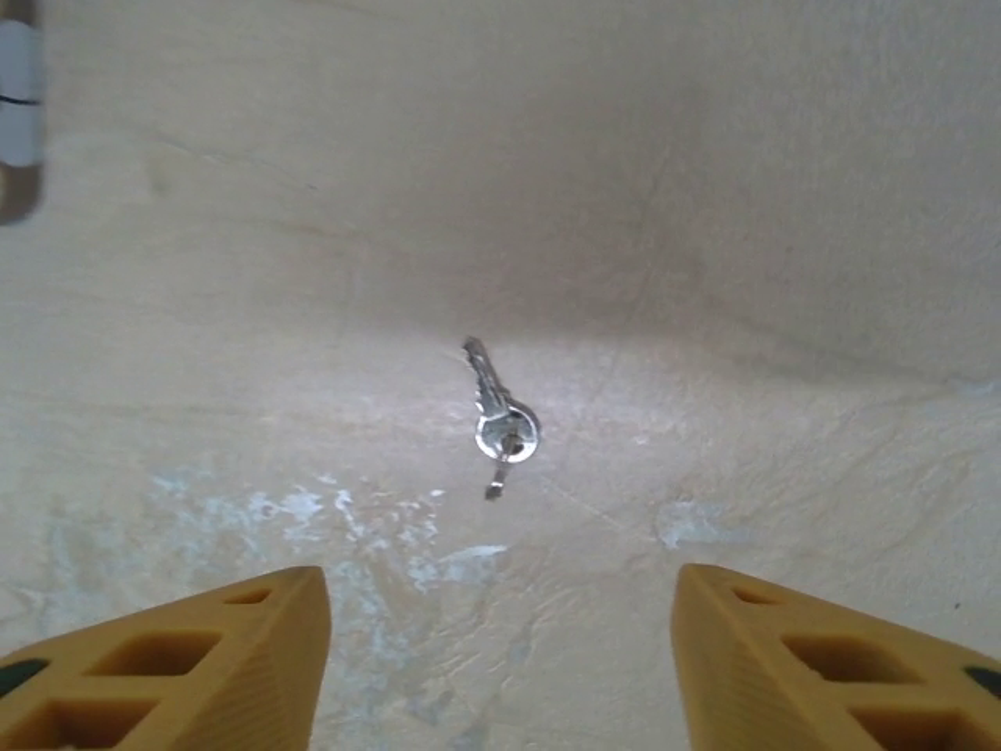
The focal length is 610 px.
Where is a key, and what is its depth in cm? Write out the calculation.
Position in the image: (501, 420)
Opposite edges: (479, 418), (533, 410)
Size in the image = √((533 − 479)² + (418 − 410)²) = 55 px
Real size ≈ 1.3 cm
Distance from the camera = focal length × real size ÷ size in the image = 610 × 1.3 ÷ 55 = 14.4 cm
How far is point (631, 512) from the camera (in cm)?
14.3
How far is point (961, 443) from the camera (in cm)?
12.3
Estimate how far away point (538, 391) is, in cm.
13.6
